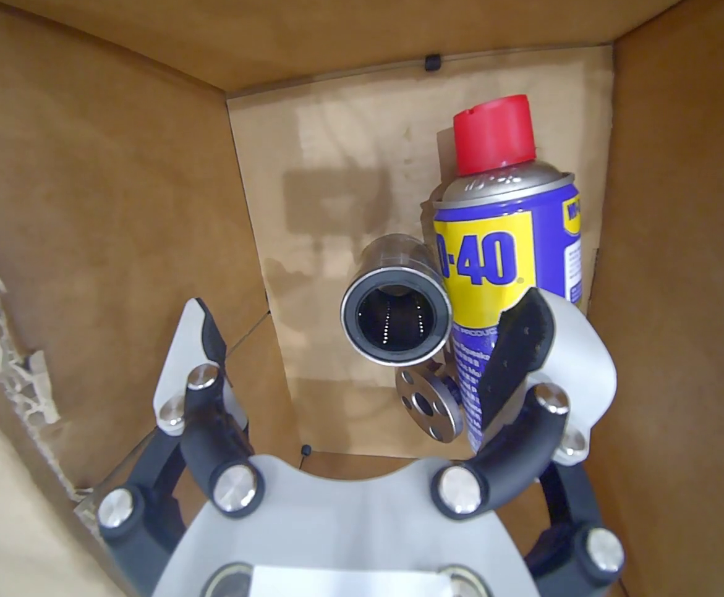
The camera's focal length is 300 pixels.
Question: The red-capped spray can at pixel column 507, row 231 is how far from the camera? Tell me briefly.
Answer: Around 11.7 cm.

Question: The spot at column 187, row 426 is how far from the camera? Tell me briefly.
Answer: Around 7.4 cm.

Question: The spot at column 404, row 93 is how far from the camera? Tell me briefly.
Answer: Around 15.5 cm.

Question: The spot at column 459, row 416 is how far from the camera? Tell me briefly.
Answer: Around 18.2 cm.

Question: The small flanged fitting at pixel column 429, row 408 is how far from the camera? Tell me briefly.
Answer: Around 20.3 cm.

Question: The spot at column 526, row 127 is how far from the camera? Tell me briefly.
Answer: Around 11.6 cm.

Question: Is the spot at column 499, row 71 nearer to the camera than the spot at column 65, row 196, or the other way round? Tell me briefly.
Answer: Looks like the spot at column 65, row 196.

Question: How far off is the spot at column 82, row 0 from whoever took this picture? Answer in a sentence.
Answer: The camera is 6.8 cm from the spot at column 82, row 0.

